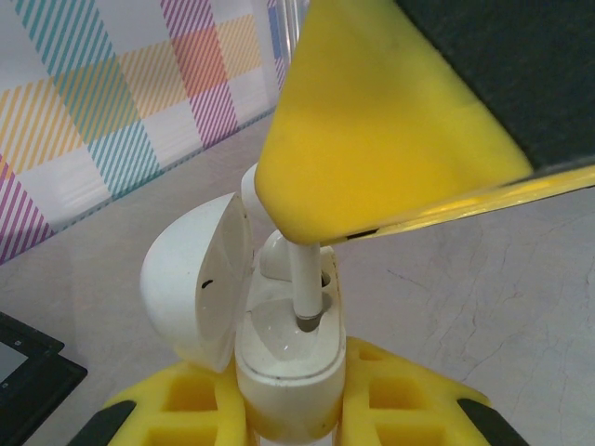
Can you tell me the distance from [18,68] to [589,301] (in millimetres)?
608

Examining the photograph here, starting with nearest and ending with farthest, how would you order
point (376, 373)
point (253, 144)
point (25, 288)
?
point (376, 373) → point (25, 288) → point (253, 144)

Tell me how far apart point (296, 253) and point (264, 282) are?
0.016 meters

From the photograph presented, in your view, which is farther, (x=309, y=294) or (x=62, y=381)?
(x=62, y=381)

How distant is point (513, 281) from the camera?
32.5cm

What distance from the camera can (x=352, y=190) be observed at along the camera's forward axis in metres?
0.050

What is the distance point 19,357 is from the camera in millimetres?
270

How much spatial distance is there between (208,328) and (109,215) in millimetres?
479

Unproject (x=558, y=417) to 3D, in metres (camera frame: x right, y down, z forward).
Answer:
(0.173, 0.126, 0.235)

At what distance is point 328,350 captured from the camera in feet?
0.204

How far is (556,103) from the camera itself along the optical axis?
36 mm

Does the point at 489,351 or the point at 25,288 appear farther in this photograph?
the point at 25,288

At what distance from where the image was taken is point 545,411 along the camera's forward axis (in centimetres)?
23.8

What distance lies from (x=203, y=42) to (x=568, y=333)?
588 millimetres

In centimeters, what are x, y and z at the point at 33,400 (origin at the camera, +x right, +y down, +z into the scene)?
(-18.8, 12.8, 26.2)

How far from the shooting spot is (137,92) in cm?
51.2

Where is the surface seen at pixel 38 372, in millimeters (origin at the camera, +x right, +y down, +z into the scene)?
(-184, 108, 263)

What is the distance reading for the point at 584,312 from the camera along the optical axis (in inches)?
11.51

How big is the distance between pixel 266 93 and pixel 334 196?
2.315 feet

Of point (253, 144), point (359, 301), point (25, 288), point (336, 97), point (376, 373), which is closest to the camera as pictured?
point (336, 97)

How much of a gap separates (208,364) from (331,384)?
0.074 feet

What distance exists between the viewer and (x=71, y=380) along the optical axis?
286mm
